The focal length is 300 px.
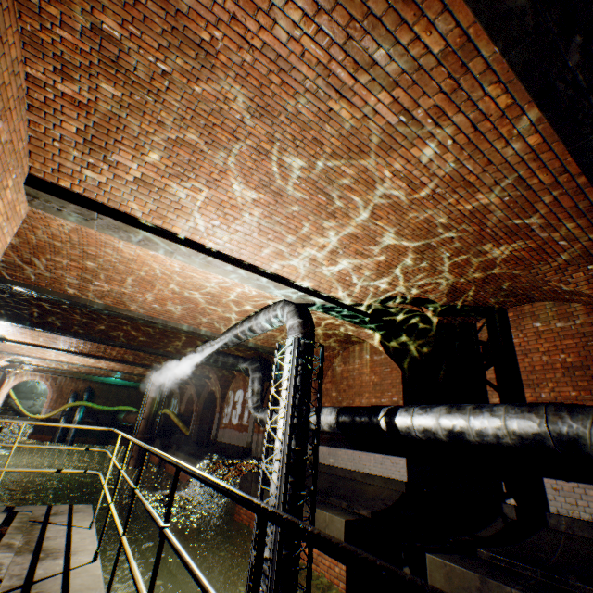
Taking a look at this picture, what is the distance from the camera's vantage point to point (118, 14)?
8.57 ft

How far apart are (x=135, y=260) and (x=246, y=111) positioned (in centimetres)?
473

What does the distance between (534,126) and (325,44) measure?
2.12m

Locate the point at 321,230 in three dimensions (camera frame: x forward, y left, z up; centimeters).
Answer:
(504, -43, 113)

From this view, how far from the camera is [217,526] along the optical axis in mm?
11211

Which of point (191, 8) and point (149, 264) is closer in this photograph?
point (191, 8)

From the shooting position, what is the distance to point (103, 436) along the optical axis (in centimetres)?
2923

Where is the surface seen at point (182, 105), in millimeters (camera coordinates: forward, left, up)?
(3311, 1267, 2136)

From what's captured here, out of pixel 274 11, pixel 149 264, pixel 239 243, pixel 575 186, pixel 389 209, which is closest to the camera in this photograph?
pixel 274 11

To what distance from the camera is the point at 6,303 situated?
1023 cm

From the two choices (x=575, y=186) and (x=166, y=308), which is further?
(x=166, y=308)

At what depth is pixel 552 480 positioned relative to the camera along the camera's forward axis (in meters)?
5.57

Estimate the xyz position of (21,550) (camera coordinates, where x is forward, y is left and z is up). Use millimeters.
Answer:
(3543, 3283, -3039)

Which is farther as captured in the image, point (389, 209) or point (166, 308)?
point (166, 308)

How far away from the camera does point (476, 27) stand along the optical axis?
2209 mm

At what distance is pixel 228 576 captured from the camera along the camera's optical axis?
9.30m

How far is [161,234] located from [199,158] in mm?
1595

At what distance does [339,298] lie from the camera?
6.79 m

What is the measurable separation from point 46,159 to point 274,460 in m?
5.80

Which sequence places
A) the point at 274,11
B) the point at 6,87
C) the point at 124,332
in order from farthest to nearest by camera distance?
the point at 124,332 → the point at 6,87 → the point at 274,11

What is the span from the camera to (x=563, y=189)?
3.51 metres

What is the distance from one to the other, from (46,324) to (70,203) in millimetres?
9897

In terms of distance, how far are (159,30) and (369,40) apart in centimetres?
187
